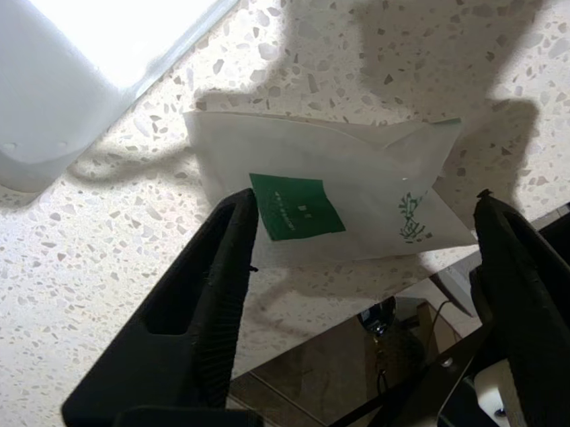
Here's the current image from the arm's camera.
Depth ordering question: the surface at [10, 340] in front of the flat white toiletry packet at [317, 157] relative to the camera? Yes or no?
no
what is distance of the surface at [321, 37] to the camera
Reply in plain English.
The depth is 13.6 centimeters.
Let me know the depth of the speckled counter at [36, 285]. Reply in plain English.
Depth: 21.1 centimeters.
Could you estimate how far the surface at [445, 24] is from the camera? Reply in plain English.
It's about 12.8 centimeters away.
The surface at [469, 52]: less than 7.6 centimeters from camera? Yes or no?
no
